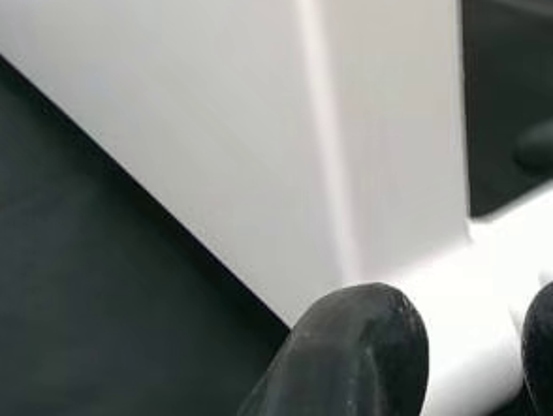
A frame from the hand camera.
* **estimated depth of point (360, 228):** 196mm
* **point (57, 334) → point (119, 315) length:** 21mm
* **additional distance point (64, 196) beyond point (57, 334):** 80mm
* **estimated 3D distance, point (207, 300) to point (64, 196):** 109mm
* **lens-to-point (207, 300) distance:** 276mm
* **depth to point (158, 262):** 300mm
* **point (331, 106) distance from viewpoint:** 170mm
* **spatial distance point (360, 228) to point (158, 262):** 123mm
